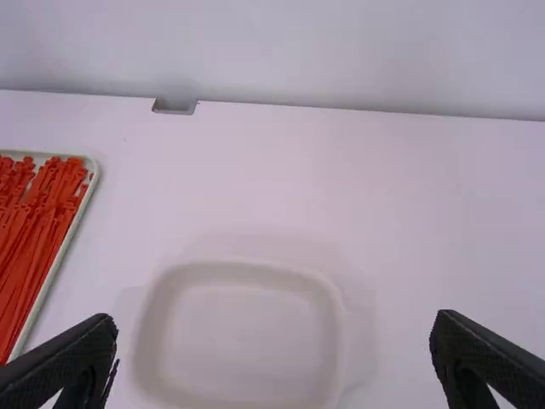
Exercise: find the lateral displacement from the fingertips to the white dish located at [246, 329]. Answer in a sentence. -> Measured left/right from the fingertips, the white dish sits 29 mm left.
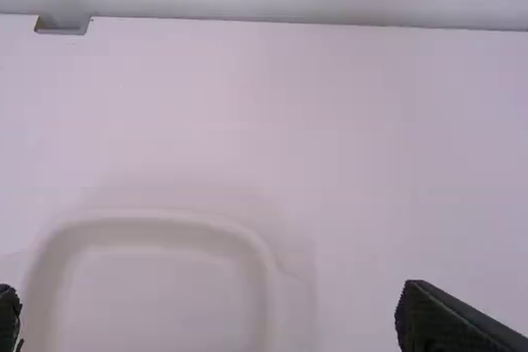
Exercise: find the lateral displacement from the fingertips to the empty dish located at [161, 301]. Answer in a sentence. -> Measured left/right from the fingertips, the empty dish located at [161, 301] sits 39 mm left.
